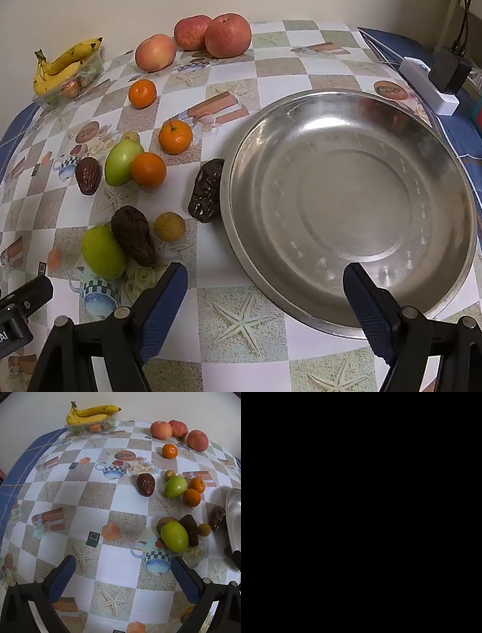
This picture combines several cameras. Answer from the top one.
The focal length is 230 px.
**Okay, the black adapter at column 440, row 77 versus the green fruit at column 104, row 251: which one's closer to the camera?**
The green fruit sits closer.

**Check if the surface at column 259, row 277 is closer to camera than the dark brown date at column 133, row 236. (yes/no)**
Yes

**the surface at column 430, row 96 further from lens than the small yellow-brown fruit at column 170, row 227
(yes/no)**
Yes

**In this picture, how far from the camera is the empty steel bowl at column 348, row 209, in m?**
Its depth is about 0.189 metres.

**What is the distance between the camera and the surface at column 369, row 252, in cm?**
16.7 centimetres, roughly.

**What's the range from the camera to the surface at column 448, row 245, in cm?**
The surface at column 448, row 245 sits about 14.3 centimetres away.

